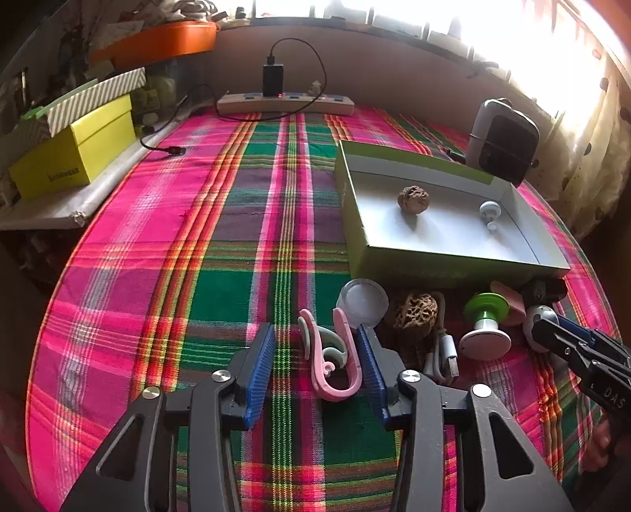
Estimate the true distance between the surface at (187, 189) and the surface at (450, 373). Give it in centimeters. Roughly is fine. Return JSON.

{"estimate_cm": 25}

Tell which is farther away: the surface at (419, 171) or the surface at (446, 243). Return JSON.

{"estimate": "surface at (419, 171)"}

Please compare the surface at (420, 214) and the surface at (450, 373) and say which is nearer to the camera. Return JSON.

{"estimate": "surface at (450, 373)"}

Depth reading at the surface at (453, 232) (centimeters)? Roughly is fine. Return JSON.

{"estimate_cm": 20}

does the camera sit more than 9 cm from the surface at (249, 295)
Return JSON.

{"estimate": true}

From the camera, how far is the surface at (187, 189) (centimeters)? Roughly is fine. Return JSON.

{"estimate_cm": 20}

